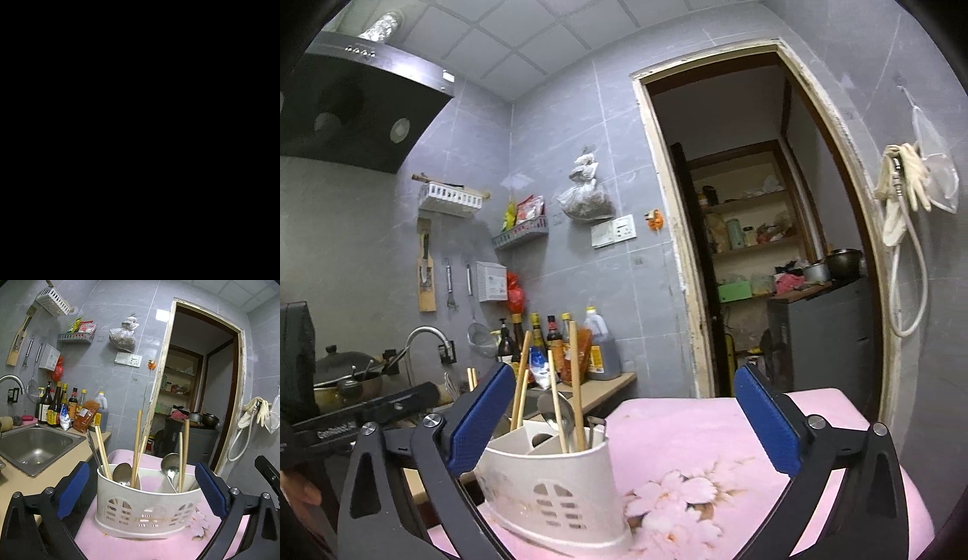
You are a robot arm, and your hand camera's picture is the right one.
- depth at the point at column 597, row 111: 98.5 centimetres
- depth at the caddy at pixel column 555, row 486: 15.8 centimetres
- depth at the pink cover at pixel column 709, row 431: 36.7 centimetres
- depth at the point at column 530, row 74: 107.7 centimetres
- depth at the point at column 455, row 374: 79.1 centimetres
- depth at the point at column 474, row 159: 101.1 centimetres
